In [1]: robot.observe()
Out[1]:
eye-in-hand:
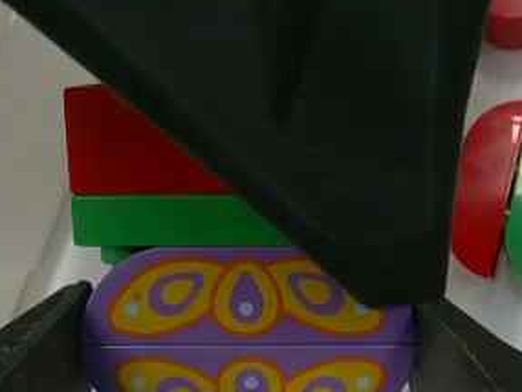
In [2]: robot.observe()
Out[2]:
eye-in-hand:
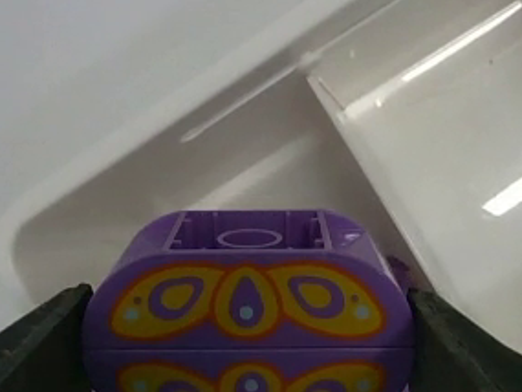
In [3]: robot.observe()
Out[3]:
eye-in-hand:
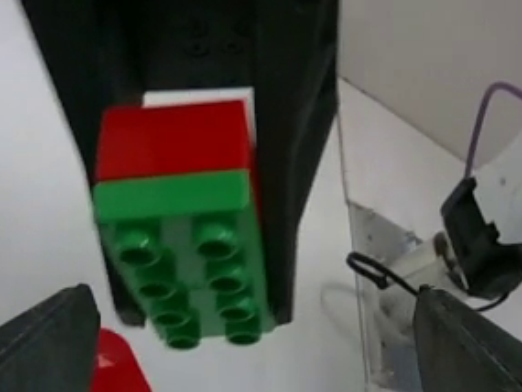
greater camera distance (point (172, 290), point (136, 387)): Point (136, 387)
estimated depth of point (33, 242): 465 mm
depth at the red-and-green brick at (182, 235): 150 mm
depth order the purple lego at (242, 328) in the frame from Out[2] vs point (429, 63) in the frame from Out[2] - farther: Point (429, 63) in the frame from Out[2]
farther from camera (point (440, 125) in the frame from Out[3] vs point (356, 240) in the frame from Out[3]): Point (440, 125) in the frame from Out[3]
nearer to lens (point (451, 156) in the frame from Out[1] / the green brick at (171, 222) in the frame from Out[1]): Point (451, 156) in the frame from Out[1]
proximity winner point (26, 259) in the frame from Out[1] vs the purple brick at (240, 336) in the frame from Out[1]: The purple brick at (240, 336) in the frame from Out[1]
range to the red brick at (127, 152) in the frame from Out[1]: 135 mm
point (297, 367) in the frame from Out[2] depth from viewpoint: 123 mm
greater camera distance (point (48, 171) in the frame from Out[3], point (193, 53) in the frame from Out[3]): Point (48, 171) in the frame from Out[3]
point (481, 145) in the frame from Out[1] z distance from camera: 248 mm
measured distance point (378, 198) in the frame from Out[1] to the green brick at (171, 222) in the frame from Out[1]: 56 mm
